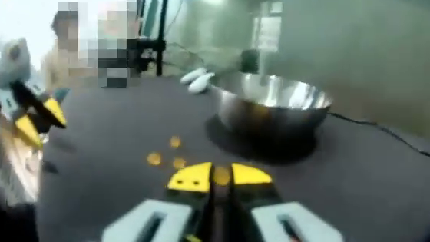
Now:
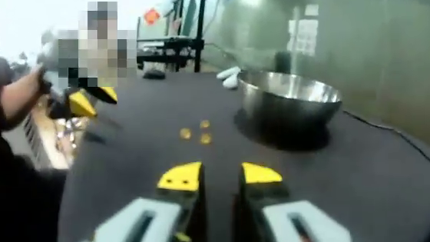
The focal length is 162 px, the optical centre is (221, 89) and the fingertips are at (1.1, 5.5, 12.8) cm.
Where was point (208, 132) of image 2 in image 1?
[181, 154]
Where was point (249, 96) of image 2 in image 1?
[225, 104]
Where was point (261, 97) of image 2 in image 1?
[240, 106]
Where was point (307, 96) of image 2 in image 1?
[287, 99]
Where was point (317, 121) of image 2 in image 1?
[305, 130]
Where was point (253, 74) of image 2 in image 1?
[226, 78]
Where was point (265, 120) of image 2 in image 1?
[248, 132]
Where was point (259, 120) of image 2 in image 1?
[240, 132]
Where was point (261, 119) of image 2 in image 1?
[242, 131]
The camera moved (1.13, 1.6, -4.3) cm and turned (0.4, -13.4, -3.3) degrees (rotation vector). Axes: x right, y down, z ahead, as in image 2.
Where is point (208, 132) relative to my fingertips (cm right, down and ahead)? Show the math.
In image 1: (181, 154)
Lens distortion: too large to triangulate
Estimated depth ≈ 26.7 cm
Right of the camera = (x − centre x) × depth / focal length = (208 − 221) × 26.7 / 162 = -2.1 cm
Down from the camera = (y − centre y) × depth / focal length = (132 − 89) × 26.7 / 162 = 7.1 cm
Offset = (right, down, depth) − fingertips = (-2.1, 7.1, 26.7) − (1.1, 5.5, 12.8) = (-3.2, 1.6, 13.9) cm
If I closed now, would that point be between the fingertips? no
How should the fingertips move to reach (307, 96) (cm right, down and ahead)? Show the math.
In image 1: (287, 99)
Lens distortion: too large to triangulate
Estimated depth ≈ 32.3 cm
Right of the camera ≈ 19.1 cm
Down from the camera ≈ 1.5 cm
Offset = (right, down, depth) − fingertips = (19.1, 1.5, 32.3) − (1.1, 5.5, 12.8) = (18.0, -4.0, 19.5) cm
If I closed now, would that point be between the fingertips? no
